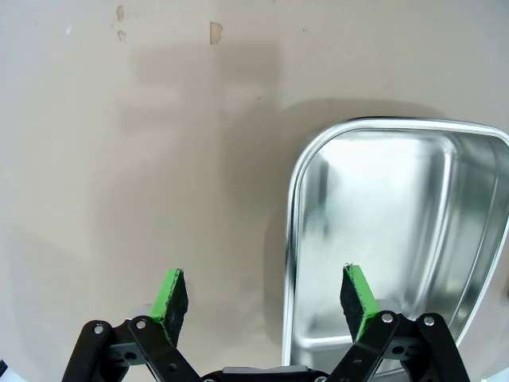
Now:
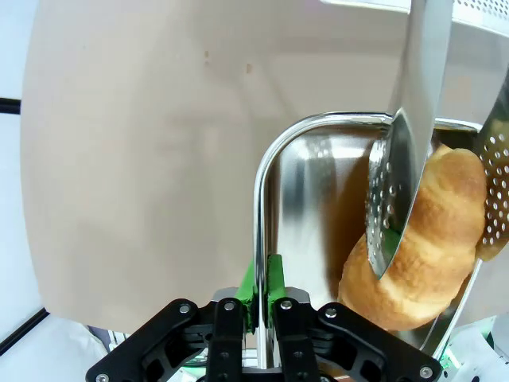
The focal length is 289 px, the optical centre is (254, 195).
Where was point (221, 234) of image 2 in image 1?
[196, 342]
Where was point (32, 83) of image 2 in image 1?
out of view
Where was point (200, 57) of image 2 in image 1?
[108, 23]
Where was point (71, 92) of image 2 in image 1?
out of view
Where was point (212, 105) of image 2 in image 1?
[140, 126]
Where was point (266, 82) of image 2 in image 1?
[258, 61]
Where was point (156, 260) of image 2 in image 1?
hidden
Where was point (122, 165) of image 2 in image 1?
[24, 239]
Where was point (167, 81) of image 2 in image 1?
[53, 85]
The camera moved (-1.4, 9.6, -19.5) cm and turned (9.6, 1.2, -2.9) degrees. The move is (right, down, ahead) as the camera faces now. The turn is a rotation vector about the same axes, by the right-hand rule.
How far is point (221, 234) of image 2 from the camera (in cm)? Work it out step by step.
Match in image 1: (196, 342)
Lens distortion: too large to triangulate
Depth by eye ≈ 38.0 cm
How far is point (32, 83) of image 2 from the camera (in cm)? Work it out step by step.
Match in image 1: out of view, so can't triangulate
Depth by eye ≈ 33.7 cm
